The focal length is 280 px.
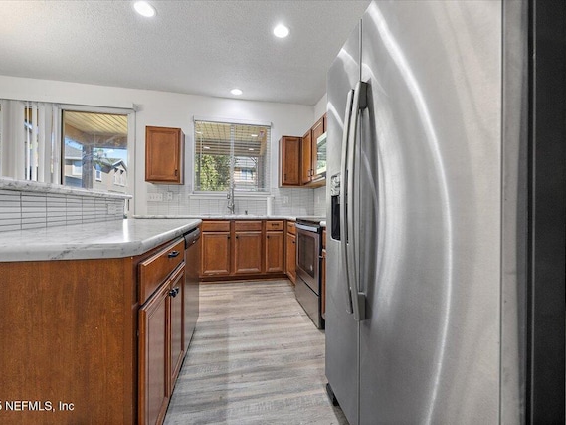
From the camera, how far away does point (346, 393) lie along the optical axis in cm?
121

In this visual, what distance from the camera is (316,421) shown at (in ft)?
4.30

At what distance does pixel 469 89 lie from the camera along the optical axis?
0.57 metres

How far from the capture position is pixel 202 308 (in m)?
2.77

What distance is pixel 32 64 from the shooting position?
3.41 meters

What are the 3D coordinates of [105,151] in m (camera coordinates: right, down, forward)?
(-2.61, -0.89, 4.13)

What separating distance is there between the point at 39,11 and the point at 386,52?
127 inches

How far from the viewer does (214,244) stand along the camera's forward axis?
369 cm

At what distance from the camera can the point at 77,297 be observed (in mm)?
767

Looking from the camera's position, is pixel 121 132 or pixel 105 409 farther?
pixel 121 132

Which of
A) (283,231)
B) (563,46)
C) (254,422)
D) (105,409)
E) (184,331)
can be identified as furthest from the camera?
(283,231)

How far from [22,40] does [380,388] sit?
4.34 m

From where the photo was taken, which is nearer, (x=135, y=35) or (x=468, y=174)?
(x=468, y=174)

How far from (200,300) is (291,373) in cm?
164

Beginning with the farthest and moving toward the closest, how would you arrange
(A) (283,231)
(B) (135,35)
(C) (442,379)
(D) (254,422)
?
(A) (283,231) > (B) (135,35) > (D) (254,422) > (C) (442,379)

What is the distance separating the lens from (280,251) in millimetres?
3852

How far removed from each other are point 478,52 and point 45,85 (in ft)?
16.7

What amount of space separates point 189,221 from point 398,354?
1714 mm

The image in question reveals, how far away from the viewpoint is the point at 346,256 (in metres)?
1.07

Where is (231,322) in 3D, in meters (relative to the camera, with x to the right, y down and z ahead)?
(-0.44, 0.94, 2.40)

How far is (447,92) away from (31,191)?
65.2 inches

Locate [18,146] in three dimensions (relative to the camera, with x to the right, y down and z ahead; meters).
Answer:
(-3.55, -0.88, 3.75)
